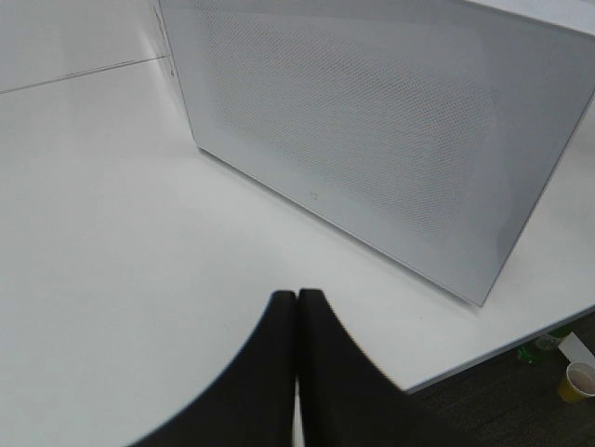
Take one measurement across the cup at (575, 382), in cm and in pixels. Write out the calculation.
Actual size ≈ 9.4 cm
Opposite edges: (575, 362), (575, 401)
Size in pixels = 401 - 362 = 39 px
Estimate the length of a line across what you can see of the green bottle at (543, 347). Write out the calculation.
Actual size ≈ 11.8 cm
Opposite edges: (520, 359), (564, 338)
Size in pixels = √((564 - 520)² + (359 - 338)²) = 49 px
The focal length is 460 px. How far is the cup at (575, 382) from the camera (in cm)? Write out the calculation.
Depth = focal length × actual size / size in pixels = 460 × 9.4 / 39 = 110.9 cm
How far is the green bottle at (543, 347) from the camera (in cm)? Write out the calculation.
Depth = focal length × actual size / size in pixels = 460 × 11.8 / 49 = 110.8 cm
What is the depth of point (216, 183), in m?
0.509
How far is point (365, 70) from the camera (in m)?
0.308
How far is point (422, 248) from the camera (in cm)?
38.3
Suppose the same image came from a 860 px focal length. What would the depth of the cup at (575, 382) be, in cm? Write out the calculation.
Depth = focal length × actual size / size in pixels = 860 × 9.4 / 39 = 207.3 cm
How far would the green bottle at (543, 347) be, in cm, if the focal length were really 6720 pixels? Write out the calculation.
Depth = focal length × actual size / size in pixels = 6720 × 11.8 / 49 = 1618.3 cm
